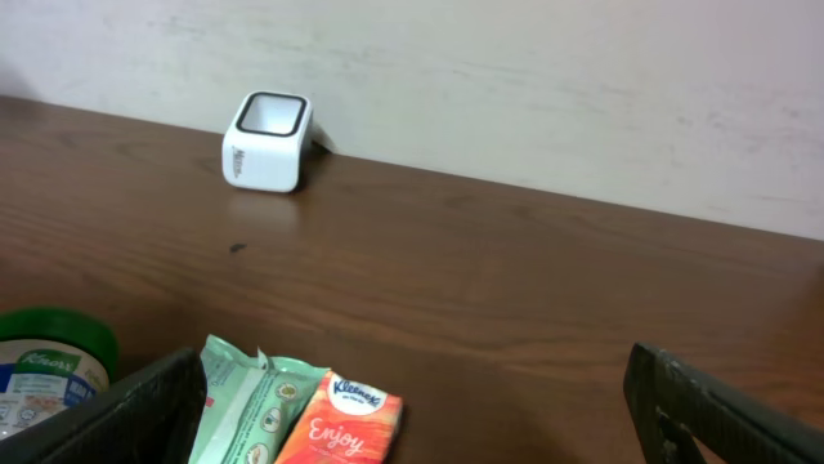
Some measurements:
What distance is the green-and-white package from the robot's fingertips, in cm? Answer: 17.1 cm
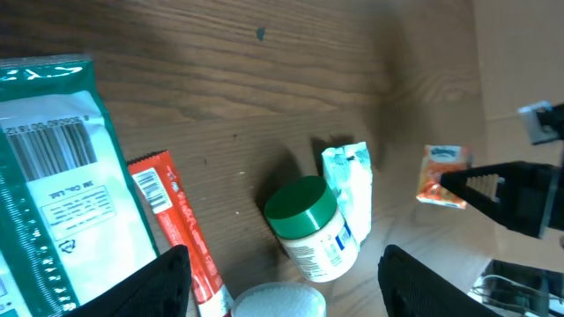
What distance is the green-and-white package near column 77, row 242 from the robot's fingertips, in cm? Answer: 14.8 cm
